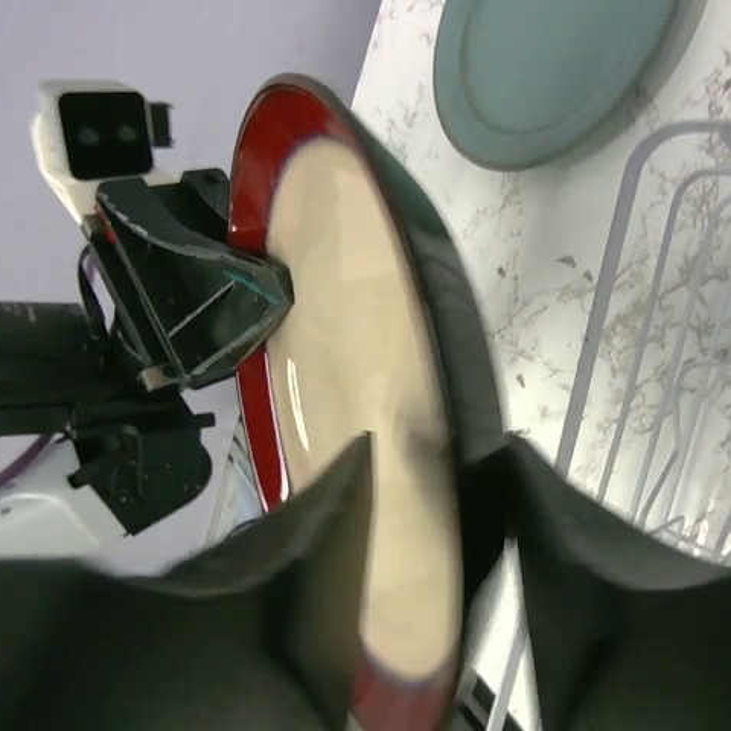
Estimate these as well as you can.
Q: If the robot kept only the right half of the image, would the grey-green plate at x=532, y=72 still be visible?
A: Yes.
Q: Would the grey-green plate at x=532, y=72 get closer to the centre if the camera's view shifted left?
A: No.
